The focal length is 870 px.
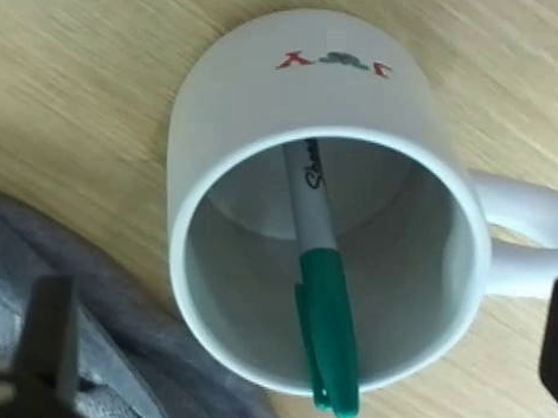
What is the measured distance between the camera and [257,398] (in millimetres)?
365

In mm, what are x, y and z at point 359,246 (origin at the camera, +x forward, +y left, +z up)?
(333, -29, -14)

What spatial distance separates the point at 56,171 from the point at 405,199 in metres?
0.134

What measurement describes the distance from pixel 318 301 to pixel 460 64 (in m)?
0.125

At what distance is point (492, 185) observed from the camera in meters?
0.297

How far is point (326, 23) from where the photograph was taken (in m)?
0.295

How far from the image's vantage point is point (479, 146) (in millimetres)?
345

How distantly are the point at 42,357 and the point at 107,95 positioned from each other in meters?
0.210

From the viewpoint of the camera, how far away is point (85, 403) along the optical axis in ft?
1.168

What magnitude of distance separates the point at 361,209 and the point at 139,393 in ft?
0.368

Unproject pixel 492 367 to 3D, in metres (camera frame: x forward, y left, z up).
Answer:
(0.388, -0.089, -0.068)

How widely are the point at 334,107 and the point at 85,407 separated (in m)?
0.192

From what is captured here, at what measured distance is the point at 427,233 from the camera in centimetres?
29.7

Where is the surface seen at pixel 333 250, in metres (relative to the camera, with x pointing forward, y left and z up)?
(0.261, -0.015, -0.012)

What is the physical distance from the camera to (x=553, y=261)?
10.34 inches

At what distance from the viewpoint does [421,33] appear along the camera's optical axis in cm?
32.4

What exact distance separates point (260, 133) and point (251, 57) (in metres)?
0.058

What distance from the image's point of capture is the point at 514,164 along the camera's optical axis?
13.75 inches
